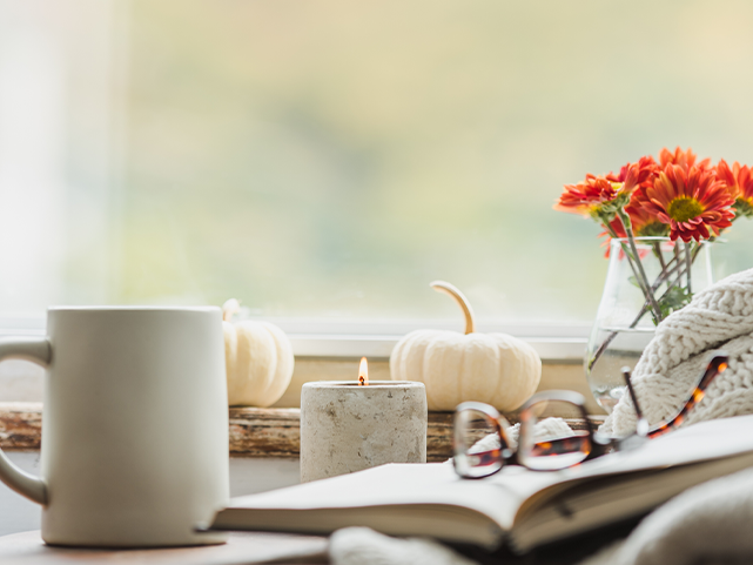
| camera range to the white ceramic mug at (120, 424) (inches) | 17.0 |
